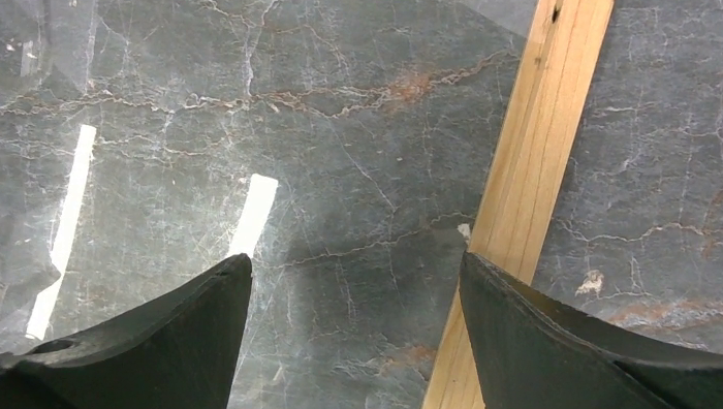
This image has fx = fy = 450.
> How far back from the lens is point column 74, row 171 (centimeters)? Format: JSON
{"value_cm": 18.4}
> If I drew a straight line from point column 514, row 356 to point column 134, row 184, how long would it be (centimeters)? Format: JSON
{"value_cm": 15.7}
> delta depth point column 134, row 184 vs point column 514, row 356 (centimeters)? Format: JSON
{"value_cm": 8.3}
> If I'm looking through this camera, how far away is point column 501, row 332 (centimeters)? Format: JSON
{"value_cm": 10.6}
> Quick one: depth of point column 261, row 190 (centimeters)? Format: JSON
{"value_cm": 17.3}
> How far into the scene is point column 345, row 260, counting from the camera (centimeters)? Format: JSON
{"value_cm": 17.0}
